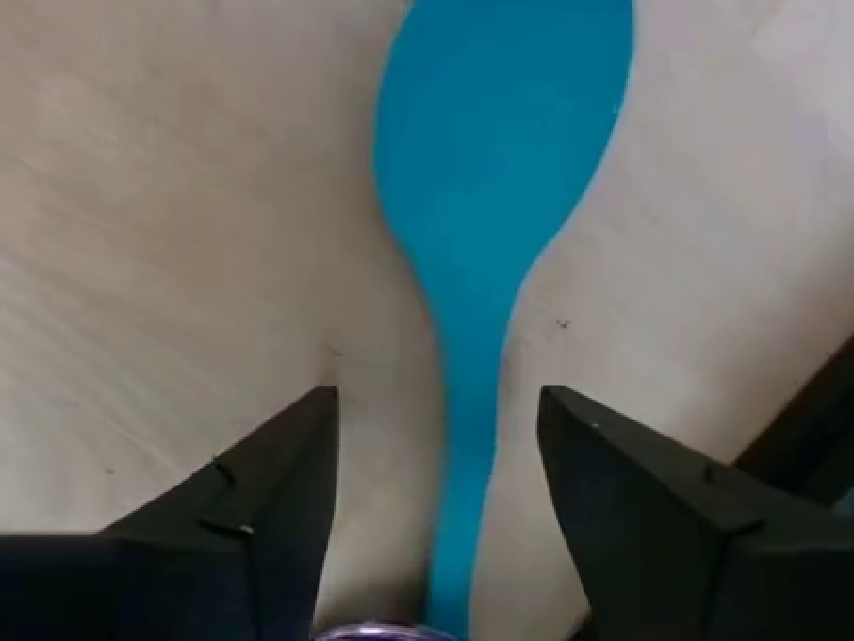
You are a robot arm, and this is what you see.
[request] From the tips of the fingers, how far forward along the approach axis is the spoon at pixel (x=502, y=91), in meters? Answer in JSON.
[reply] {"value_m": 0.008}
